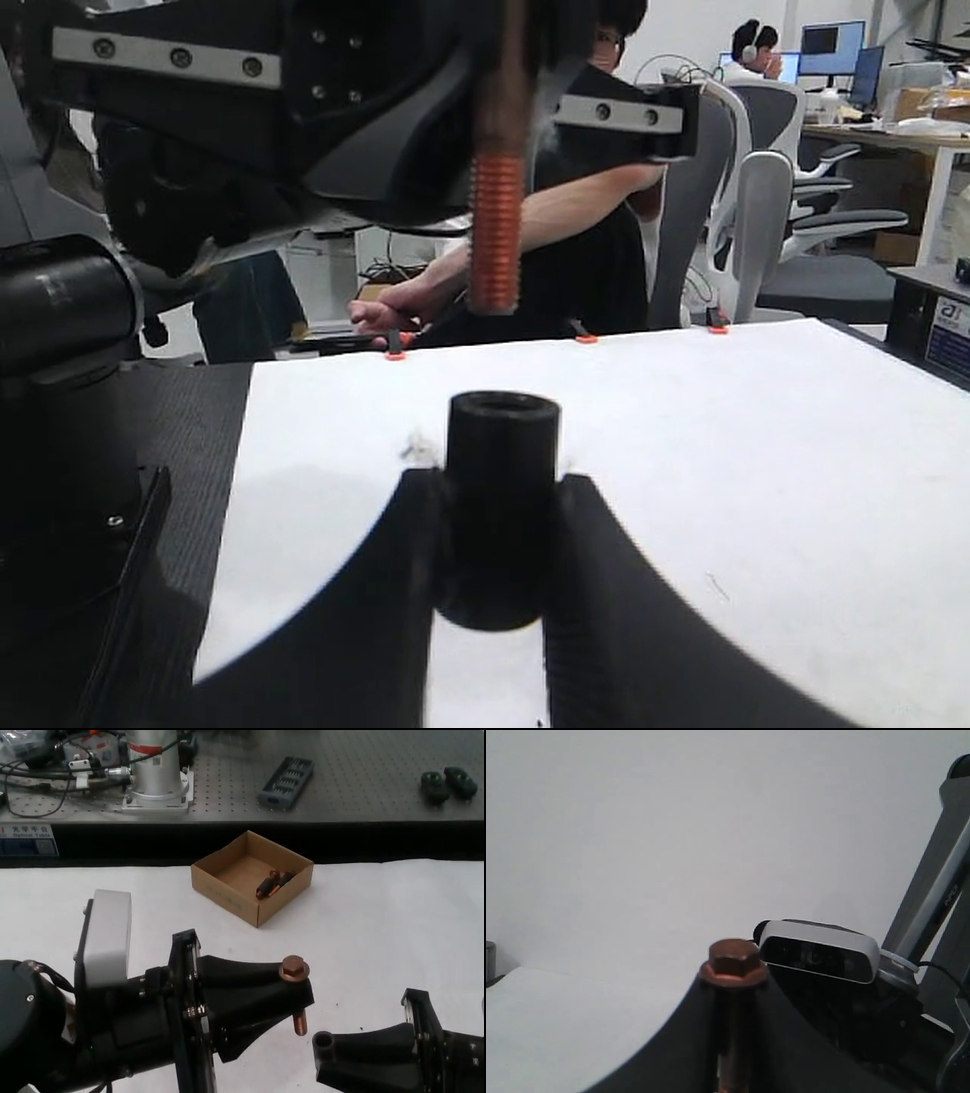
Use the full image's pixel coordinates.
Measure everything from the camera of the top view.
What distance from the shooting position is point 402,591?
3.20 inches

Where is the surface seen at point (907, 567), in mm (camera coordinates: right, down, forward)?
(227, 130, 410)

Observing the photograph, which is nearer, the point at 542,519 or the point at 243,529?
the point at 542,519

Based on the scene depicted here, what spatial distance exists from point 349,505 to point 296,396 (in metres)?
0.186

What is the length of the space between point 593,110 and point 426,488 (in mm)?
106

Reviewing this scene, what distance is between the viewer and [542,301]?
2.971ft

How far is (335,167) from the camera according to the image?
14.7cm

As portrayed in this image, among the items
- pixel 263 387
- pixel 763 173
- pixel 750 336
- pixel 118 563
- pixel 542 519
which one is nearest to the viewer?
pixel 542 519

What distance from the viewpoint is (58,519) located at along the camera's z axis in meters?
0.408

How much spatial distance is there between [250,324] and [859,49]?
3.280 meters

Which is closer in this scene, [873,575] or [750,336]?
[873,575]

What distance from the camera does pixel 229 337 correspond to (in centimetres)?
184.7

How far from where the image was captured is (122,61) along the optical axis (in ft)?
0.474

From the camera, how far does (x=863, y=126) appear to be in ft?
10.590

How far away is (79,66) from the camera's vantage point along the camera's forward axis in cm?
14.5

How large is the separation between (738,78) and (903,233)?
0.976 meters

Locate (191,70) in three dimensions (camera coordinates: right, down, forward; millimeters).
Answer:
(-59, -51, 146)

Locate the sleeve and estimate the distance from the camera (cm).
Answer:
[496,501], 10.6 cm
